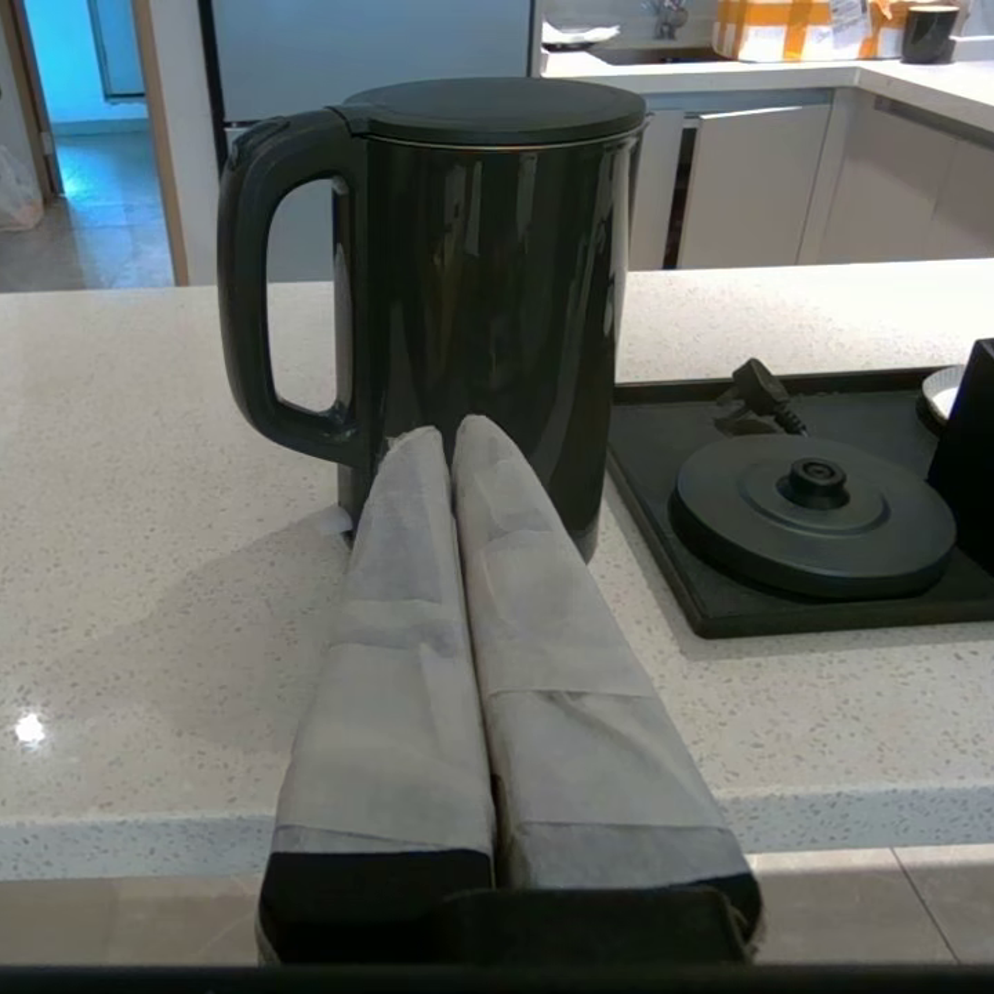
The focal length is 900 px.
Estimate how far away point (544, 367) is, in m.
0.38
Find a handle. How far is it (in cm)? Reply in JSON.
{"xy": [293, 149], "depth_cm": 34.8}
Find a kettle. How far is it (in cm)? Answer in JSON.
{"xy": [478, 167], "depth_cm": 33.4}
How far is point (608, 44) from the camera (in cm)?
222.7
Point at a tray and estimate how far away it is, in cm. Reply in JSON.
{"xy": [858, 409], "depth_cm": 60.2}
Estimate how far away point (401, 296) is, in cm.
37.2
